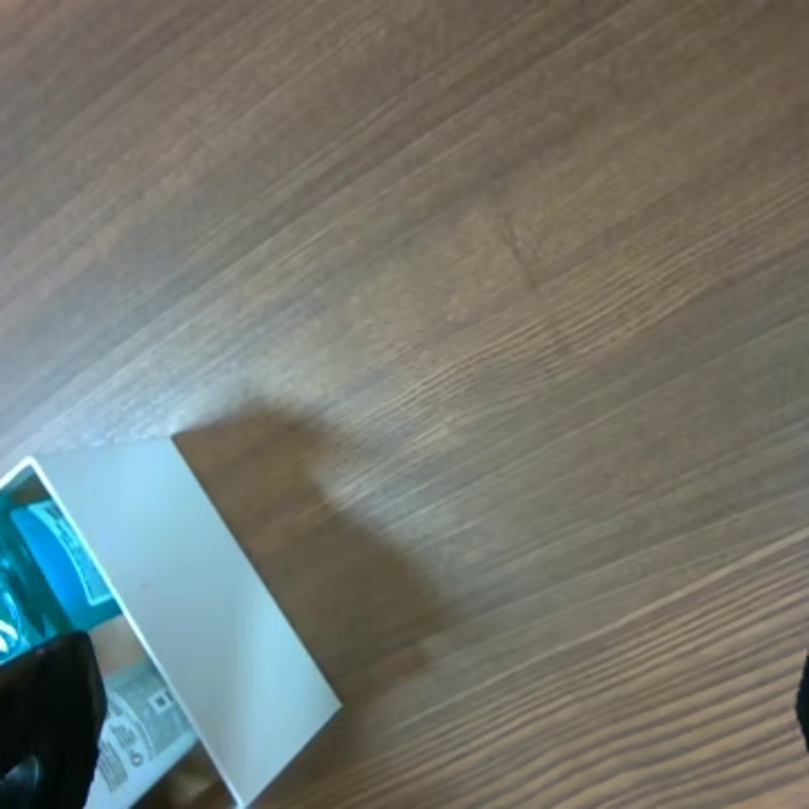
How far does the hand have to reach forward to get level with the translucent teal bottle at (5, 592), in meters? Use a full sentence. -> The forward distance from the fingertips along the approach axis to the translucent teal bottle at (5, 592) is 0.168m.
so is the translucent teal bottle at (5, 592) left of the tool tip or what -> Yes.
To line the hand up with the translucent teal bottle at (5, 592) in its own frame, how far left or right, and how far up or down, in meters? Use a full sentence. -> The in-plane displacement from the gripper axis to the translucent teal bottle at (5, 592) amounts to 0.194m to the left and 0.126m down.
